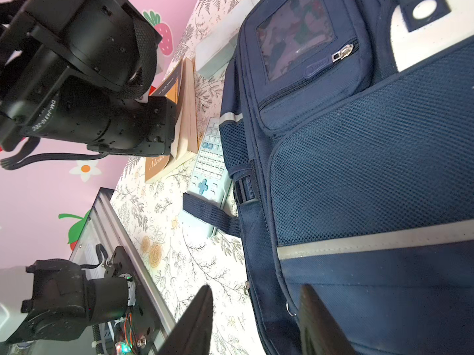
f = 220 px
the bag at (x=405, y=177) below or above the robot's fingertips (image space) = Above
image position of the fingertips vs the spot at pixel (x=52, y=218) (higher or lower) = Lower
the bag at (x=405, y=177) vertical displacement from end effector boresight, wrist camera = 2 cm up
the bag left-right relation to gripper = Right
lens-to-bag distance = 14 cm
